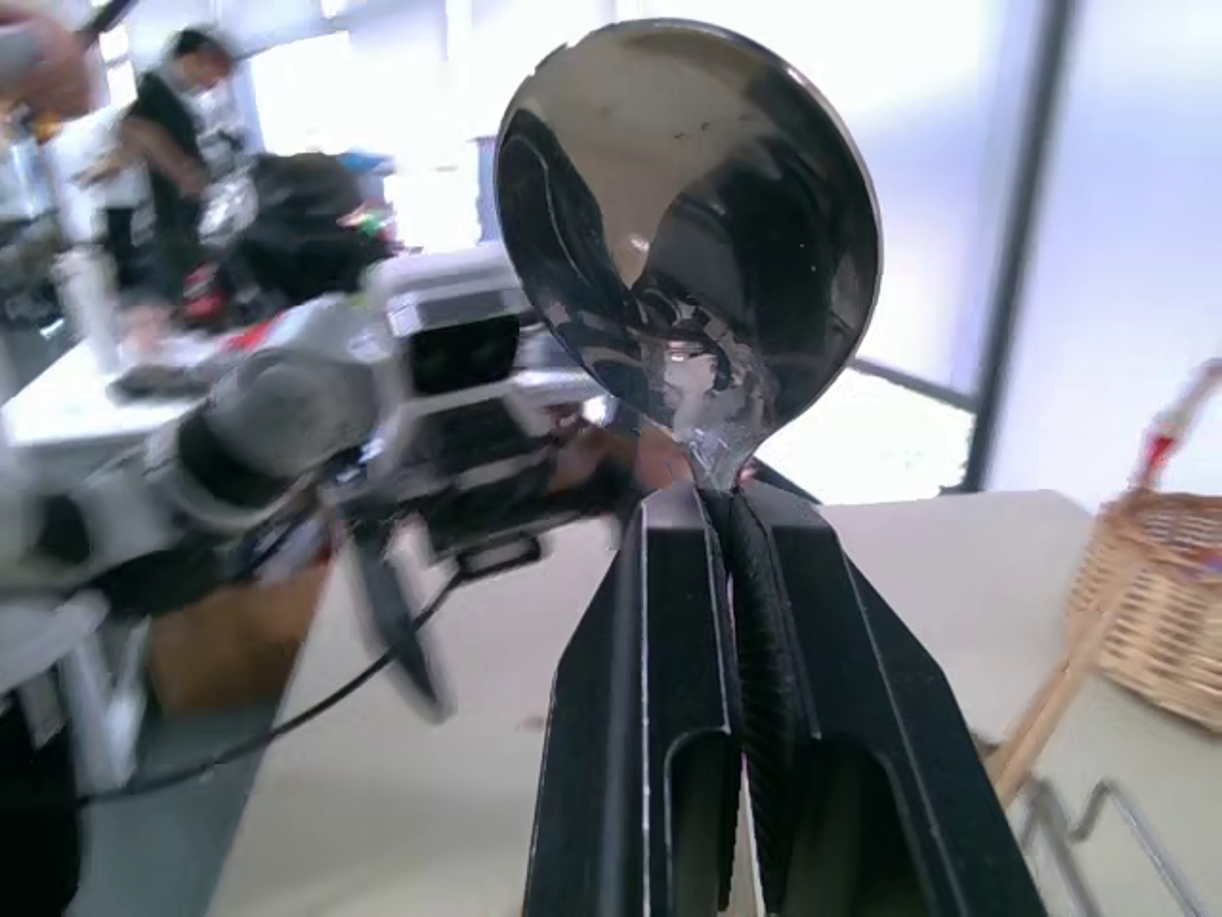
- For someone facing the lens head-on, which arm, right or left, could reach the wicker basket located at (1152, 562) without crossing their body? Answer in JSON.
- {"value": "left"}
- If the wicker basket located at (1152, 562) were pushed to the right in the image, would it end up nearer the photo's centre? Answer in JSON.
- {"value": "no"}
